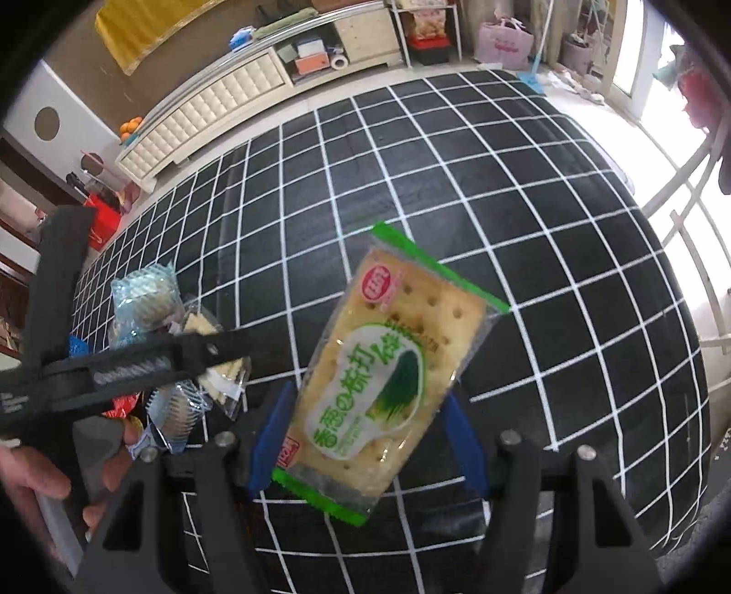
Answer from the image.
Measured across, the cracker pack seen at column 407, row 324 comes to 57 millimeters.
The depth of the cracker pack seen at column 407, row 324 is 109 millimeters.
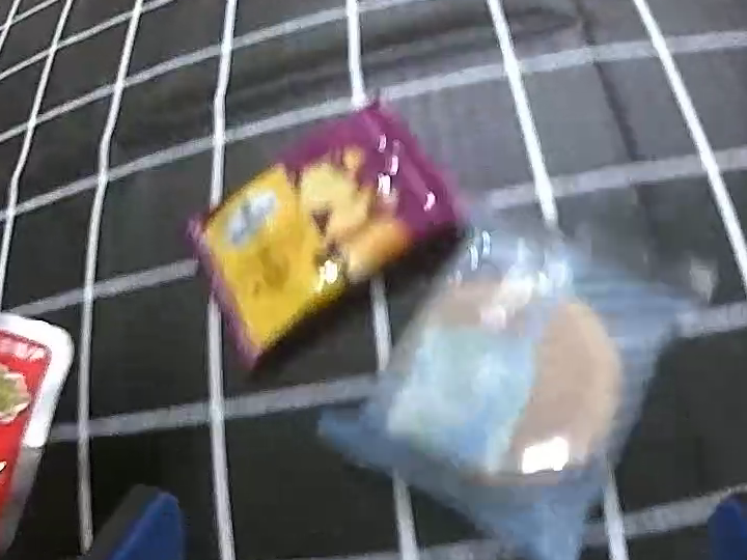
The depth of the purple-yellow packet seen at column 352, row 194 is 176 millimeters.
